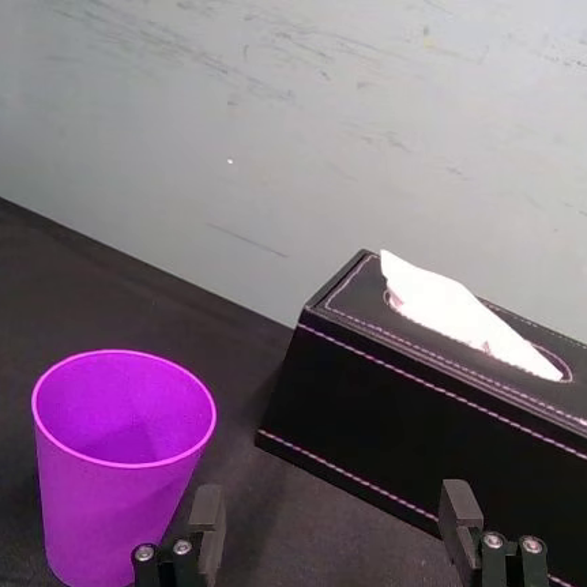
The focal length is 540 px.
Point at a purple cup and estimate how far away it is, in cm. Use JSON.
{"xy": [124, 418], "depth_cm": 22.9}
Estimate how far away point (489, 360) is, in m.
0.28
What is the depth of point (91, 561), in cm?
19.7
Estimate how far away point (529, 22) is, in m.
0.52
